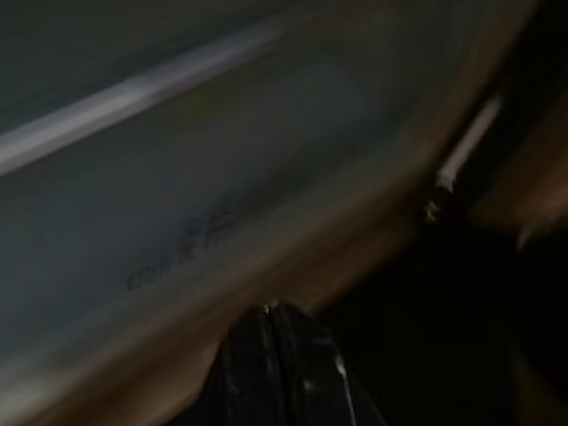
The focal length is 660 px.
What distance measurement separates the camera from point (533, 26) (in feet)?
1.230

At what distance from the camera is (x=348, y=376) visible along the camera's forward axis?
0.279 feet

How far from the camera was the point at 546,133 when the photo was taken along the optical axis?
39.7 cm

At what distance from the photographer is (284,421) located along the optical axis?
0.075m

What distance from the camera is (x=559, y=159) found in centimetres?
40.6
